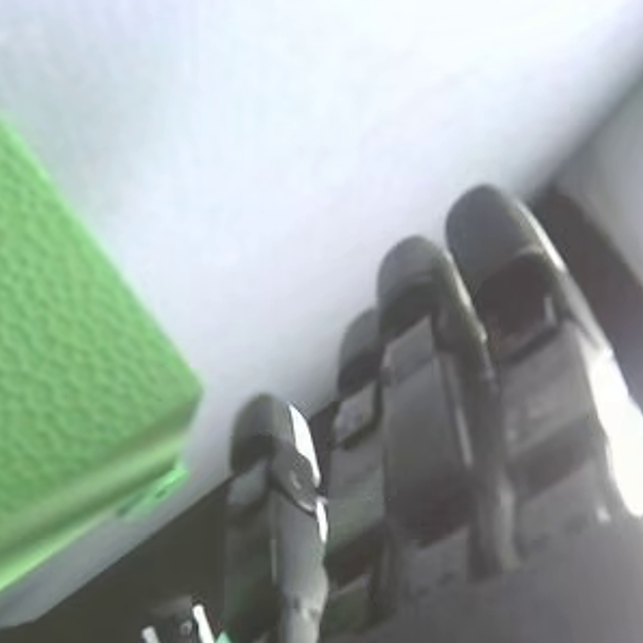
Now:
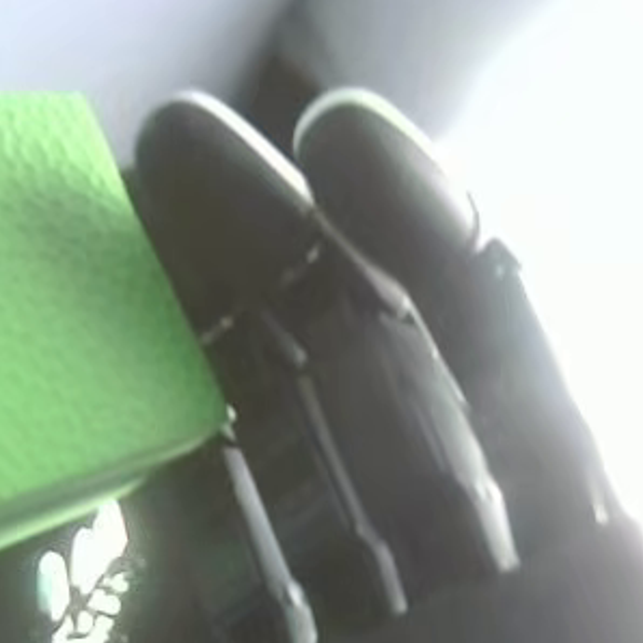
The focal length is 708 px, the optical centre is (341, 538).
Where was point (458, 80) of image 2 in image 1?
out of view
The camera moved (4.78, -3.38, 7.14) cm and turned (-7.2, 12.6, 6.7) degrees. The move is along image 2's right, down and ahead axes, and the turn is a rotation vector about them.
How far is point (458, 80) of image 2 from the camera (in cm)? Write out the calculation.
Match in image 1: out of view, so can't triangulate
Estimated depth: about 37.9 cm
